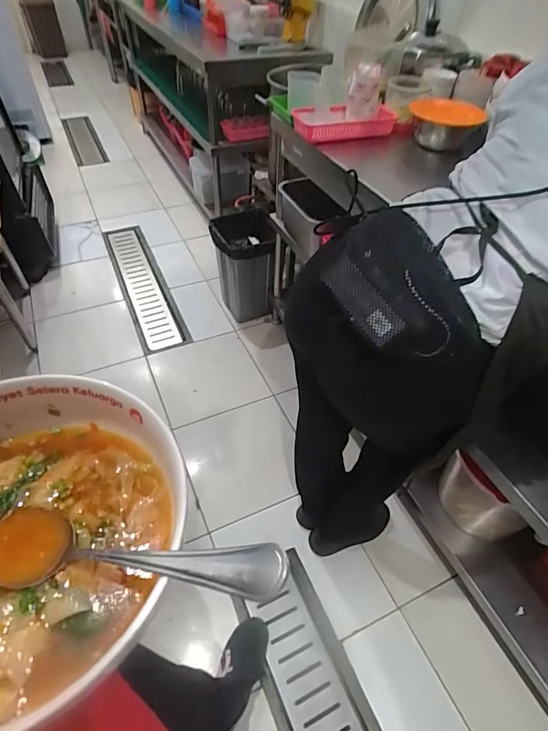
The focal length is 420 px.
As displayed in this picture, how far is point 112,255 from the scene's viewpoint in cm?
252.7

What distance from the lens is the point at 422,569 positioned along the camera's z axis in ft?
4.109

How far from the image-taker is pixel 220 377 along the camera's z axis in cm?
174.7

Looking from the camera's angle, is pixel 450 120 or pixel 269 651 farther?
pixel 450 120

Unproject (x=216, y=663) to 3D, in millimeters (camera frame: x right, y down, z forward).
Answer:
(-144, 744, 1050)

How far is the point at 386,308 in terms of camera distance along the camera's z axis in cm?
54.2

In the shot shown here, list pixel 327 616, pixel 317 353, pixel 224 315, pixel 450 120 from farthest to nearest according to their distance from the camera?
pixel 224 315 → pixel 450 120 → pixel 327 616 → pixel 317 353

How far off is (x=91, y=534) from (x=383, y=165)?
54.57 inches

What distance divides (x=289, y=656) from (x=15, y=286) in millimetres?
2056

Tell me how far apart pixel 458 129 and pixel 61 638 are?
146.0cm

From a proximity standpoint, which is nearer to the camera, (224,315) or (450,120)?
(450,120)

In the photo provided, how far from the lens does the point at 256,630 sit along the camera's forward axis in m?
1.107

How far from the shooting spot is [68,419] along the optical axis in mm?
269

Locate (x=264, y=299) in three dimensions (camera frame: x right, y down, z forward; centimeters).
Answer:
(-4.2, -30.6, 194.5)

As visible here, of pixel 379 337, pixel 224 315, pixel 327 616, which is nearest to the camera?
pixel 379 337

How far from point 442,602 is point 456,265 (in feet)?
3.377

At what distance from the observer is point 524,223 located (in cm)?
57.2

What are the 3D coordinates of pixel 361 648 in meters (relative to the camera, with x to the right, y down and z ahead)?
(0.229, 0.744, 1.104)

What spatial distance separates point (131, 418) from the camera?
0.824 feet

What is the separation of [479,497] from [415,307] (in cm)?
79.2

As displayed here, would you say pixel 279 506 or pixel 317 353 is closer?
pixel 317 353

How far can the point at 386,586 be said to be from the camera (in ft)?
3.988

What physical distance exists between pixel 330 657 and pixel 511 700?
1.478ft
